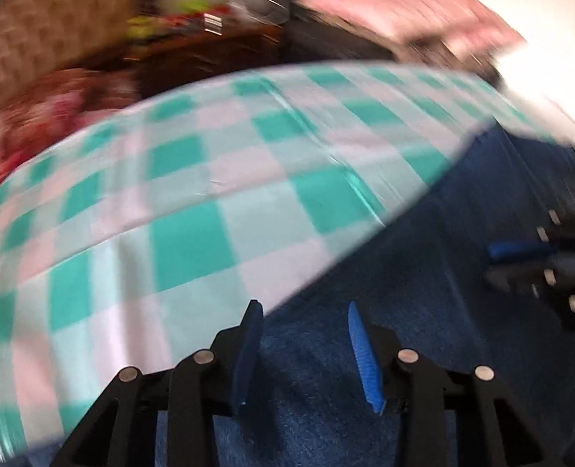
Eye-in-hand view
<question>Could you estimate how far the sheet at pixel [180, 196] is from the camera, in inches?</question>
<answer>Around 7.7 in.</answer>
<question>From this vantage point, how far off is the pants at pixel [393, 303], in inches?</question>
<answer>Around 5.3 in.</answer>
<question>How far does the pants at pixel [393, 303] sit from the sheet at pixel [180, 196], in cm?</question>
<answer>Around 17.0 cm.</answer>
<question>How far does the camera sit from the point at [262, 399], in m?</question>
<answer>Around 0.109 m.</answer>
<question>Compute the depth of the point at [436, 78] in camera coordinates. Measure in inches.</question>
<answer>Around 15.6 in.</answer>
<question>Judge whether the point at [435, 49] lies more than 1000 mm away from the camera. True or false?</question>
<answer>False.</answer>
